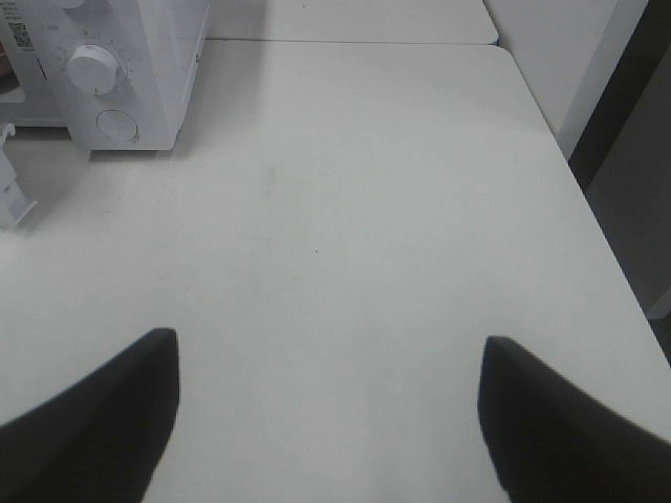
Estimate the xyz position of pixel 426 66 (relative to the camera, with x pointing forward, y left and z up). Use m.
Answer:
(0.653, -0.112, 0.206)

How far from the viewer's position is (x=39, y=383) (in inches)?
14.04

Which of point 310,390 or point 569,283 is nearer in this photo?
point 310,390

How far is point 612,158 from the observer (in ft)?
4.416

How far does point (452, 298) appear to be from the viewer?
41.9cm

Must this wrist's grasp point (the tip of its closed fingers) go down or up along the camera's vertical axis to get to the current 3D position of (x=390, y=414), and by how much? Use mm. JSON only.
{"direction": "down", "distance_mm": 91}

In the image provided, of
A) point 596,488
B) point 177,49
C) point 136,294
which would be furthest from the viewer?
point 177,49

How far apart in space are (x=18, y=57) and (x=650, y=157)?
1251 mm

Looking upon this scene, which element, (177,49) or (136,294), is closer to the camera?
(136,294)

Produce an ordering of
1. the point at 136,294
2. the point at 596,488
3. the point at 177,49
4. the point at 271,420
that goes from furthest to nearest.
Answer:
the point at 177,49 > the point at 136,294 > the point at 271,420 > the point at 596,488

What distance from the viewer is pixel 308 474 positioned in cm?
32.4

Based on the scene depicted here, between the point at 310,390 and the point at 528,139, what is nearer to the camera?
the point at 310,390

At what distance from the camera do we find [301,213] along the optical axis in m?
0.475

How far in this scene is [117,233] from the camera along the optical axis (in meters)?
0.450

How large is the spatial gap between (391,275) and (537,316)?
0.117 metres

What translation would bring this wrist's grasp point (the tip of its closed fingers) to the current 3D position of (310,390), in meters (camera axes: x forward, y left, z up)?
(0.240, 0.017, -0.077)

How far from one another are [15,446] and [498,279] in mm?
406

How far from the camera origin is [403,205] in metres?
0.487

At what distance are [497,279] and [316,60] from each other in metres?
0.367

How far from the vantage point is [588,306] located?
1.378 feet

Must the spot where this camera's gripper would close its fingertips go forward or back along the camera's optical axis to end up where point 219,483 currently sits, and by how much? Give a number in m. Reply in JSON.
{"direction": "forward", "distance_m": 0.198}

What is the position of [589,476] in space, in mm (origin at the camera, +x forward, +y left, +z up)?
(79, -38, -36)

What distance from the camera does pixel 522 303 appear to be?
419 millimetres

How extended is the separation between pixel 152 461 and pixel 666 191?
1.315 meters

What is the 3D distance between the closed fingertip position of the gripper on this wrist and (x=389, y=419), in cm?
25.0

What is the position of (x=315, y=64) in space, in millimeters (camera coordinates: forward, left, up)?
(644, 25, 206)

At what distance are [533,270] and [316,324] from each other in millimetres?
190
